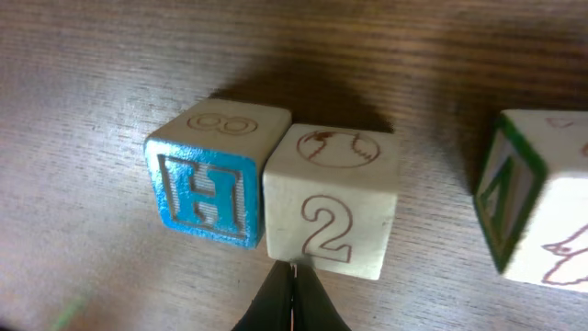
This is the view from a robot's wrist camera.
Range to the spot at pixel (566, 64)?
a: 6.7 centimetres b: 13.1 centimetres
a
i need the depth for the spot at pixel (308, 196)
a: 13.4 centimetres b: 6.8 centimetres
b
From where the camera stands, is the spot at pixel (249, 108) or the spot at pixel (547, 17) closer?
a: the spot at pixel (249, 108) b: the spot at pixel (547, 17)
b
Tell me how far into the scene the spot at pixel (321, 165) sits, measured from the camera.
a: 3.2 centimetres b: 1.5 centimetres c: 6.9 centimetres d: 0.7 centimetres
c
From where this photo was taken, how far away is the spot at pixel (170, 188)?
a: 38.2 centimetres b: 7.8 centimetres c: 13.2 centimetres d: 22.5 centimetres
b
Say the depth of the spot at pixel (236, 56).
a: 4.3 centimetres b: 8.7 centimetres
b
